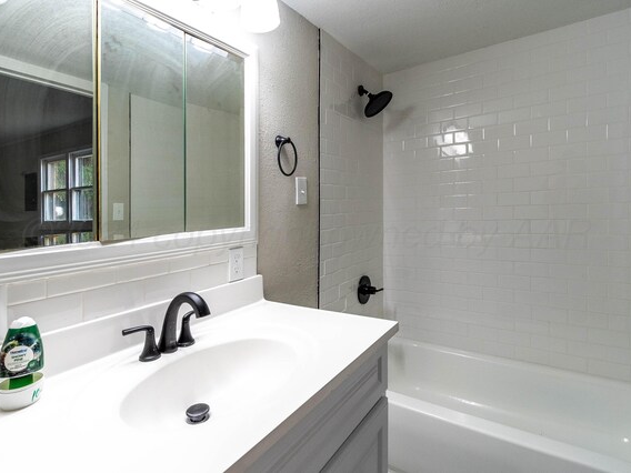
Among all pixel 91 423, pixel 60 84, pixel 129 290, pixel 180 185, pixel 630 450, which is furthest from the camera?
pixel 630 450

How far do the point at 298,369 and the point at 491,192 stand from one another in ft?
6.05

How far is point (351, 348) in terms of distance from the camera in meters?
0.93

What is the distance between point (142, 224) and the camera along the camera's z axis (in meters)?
1.02

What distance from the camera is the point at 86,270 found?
0.85 m

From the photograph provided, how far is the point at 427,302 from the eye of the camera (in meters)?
2.41

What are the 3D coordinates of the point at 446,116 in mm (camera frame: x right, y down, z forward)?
(853, -790, 2272)

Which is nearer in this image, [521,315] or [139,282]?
[139,282]

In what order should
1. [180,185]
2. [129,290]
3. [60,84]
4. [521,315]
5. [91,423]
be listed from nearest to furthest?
[91,423] < [60,84] < [129,290] < [180,185] < [521,315]

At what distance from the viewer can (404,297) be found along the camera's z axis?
2487 mm

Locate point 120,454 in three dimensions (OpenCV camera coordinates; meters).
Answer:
(-0.30, 0.34, 0.52)

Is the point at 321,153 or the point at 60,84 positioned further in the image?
the point at 321,153

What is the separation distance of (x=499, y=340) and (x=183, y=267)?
6.46ft

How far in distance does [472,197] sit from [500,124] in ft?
1.49

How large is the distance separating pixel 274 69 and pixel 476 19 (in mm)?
1124

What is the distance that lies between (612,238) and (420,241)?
1.01 metres

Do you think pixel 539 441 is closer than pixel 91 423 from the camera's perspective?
No

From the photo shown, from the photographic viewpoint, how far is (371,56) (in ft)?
7.22

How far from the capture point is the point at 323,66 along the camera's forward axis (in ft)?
6.16

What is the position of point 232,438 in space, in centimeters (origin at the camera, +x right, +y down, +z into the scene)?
(-14, 33, 56)

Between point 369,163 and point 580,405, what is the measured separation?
1785 millimetres

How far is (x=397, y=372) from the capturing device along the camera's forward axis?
2328mm

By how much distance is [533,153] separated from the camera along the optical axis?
2.02m
